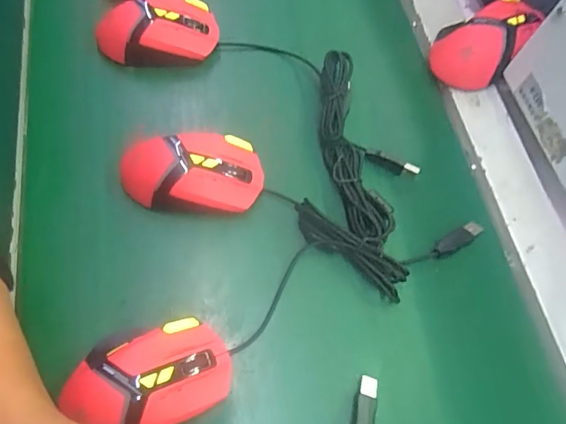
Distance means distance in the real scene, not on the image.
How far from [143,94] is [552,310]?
40.3 centimetres

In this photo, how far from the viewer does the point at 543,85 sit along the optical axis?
0.416 metres

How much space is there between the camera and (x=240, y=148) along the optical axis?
38.3 cm

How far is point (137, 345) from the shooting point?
29.6 centimetres

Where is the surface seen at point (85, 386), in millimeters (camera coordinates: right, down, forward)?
(-145, 128, 308)

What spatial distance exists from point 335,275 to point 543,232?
0.615ft

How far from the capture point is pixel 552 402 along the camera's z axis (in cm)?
37.0

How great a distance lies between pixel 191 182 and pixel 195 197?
13 mm

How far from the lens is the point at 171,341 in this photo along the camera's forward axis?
0.305 metres

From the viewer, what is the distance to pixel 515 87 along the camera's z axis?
1.479 feet

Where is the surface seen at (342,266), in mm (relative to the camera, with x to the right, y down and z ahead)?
(46, 45, 378)

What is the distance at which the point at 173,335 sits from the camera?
30.7 centimetres

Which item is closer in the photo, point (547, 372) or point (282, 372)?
point (282, 372)

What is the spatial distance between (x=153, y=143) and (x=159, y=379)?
0.190m

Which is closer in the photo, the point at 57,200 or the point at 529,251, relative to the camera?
the point at 57,200

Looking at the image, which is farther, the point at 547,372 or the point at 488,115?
the point at 488,115

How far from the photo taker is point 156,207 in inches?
14.72

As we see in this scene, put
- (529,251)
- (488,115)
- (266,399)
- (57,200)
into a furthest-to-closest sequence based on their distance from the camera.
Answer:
(488,115), (529,251), (57,200), (266,399)

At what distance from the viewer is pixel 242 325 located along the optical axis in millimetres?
347

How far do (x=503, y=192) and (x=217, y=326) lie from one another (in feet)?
0.918

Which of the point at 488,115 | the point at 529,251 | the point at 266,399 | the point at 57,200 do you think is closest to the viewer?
the point at 266,399

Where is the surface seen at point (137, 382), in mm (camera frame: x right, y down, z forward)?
(-96, 112, 282)

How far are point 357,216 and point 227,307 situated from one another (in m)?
0.130
